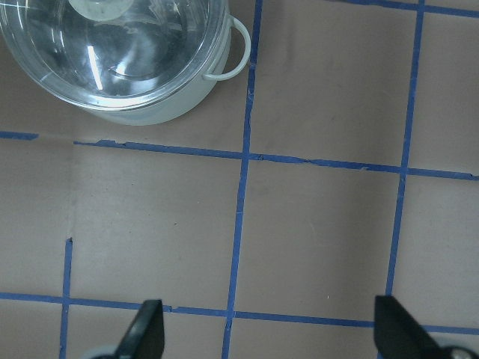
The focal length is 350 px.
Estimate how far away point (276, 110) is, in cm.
50.9
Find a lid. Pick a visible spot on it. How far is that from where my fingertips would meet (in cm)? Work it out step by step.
Where the fingertips would meet: pixel (266, 304), depth ≈ 16.0 cm
Lid: pixel (107, 55), depth ≈ 43.1 cm
Forward = object depth − fingertip depth = 43.1 − 16.0 = 27.1 cm
Right of the fingertips ≈ -17.7 cm
Down from the fingertips ≈ -21.1 cm
Straight-line distance = √(forward² + right² + down²) = √(27.1² + (-17.7)² + (-21.1)²) = 38.6 cm
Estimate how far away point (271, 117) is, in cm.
51.0
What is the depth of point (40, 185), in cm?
50.8
